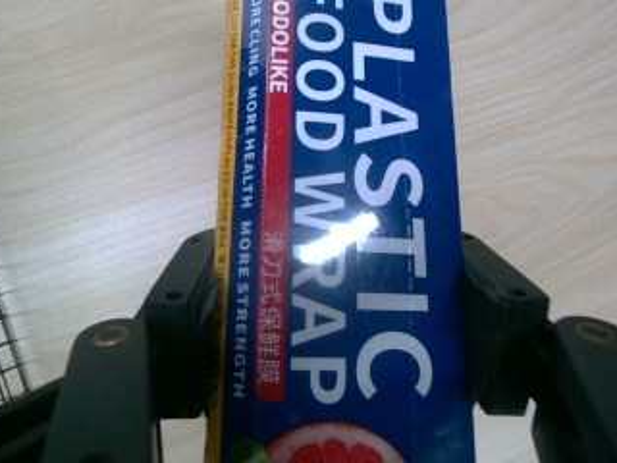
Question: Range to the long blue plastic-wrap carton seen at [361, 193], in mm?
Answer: 89

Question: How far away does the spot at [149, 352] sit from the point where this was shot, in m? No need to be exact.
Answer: 0.07

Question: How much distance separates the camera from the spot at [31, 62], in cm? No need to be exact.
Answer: 22

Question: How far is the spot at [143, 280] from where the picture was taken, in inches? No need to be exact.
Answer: 9

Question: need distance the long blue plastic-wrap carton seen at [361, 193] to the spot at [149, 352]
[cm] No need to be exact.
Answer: 5

